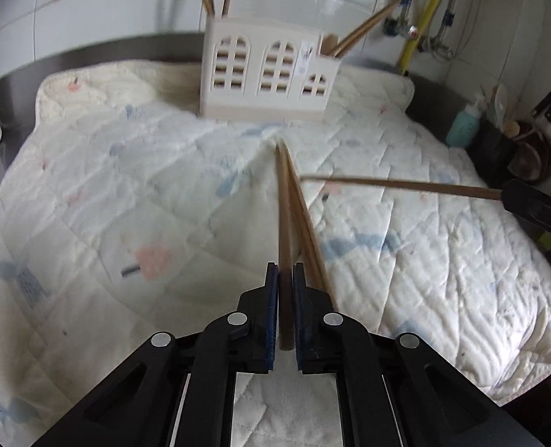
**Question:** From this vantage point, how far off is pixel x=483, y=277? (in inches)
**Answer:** Estimated at 7.4 in.

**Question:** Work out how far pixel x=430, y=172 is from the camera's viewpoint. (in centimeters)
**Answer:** Depth: 31.6 cm.

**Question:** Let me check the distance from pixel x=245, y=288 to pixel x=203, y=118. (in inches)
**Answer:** Somewhere around 9.9 in.

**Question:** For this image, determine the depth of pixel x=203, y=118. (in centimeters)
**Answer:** I'd say 30.6 cm.

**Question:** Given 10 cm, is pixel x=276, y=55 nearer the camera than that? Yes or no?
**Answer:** No.

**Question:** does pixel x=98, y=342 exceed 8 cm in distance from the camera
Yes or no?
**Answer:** Yes.

